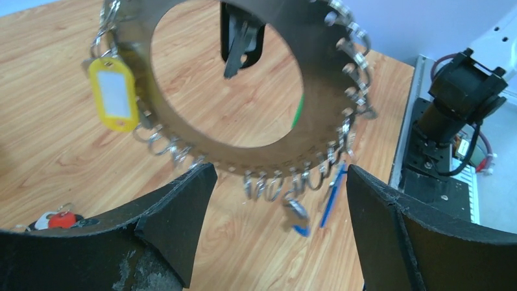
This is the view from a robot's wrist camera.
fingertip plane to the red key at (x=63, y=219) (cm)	2.9
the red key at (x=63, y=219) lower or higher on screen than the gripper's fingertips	lower
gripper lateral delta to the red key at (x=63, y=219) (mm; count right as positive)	-215
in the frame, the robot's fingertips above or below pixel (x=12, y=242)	above
